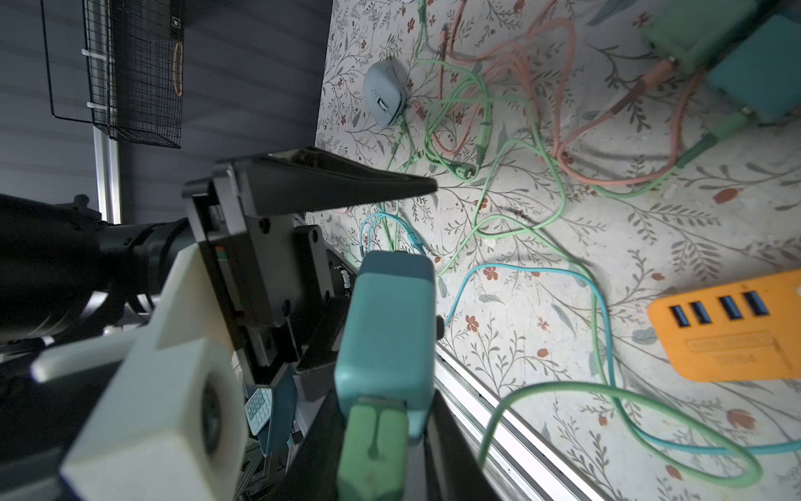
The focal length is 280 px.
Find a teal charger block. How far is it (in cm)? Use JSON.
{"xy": [365, 374], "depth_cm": 7.3}
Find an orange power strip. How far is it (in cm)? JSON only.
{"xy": [719, 329], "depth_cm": 16.6}
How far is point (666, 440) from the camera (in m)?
0.204
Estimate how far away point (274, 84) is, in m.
0.637
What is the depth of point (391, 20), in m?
0.448
